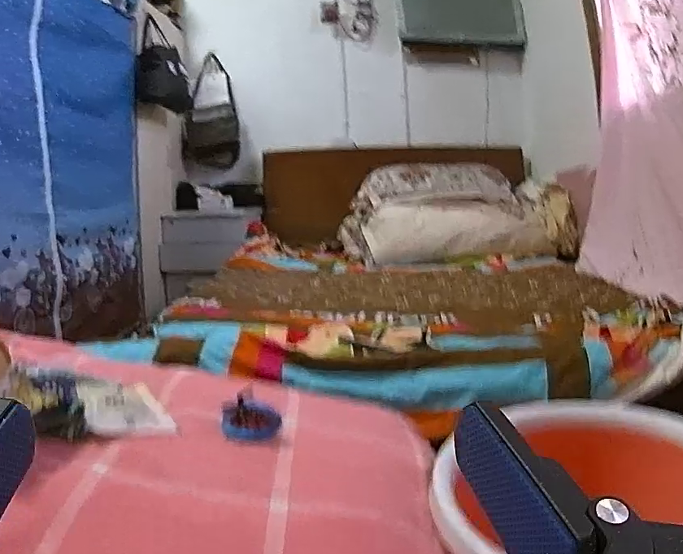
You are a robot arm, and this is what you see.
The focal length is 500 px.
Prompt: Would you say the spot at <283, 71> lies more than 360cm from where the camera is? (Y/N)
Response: N

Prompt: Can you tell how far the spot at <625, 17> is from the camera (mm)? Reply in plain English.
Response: The spot at <625, 17> sits 1403mm from the camera.

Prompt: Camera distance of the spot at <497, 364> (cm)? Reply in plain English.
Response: The estimated depth of the spot at <497, 364> from the camera is 71.4cm.

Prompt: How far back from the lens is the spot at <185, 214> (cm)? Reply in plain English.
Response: The camera sees the spot at <185, 214> at a depth of 228.7cm.

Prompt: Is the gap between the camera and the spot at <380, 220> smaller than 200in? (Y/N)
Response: Y

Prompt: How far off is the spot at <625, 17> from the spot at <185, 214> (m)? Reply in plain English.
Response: distance from the spot at <185, 214> to the spot at <625, 17> is roughly 2.091m

